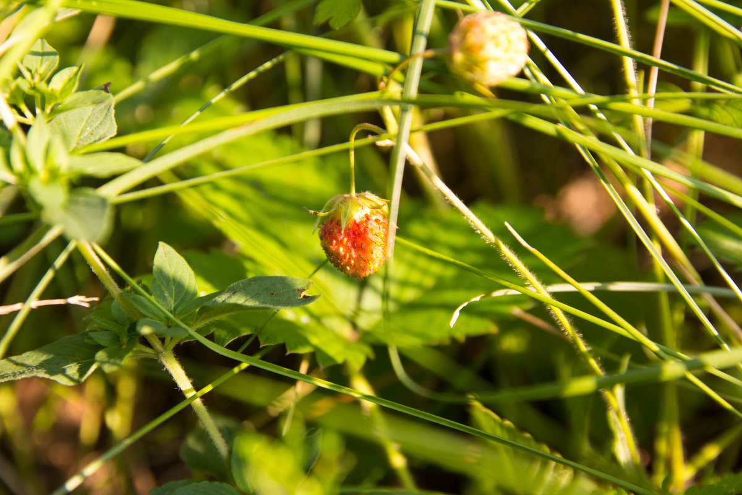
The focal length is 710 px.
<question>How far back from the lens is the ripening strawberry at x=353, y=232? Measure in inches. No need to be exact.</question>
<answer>5</answer>
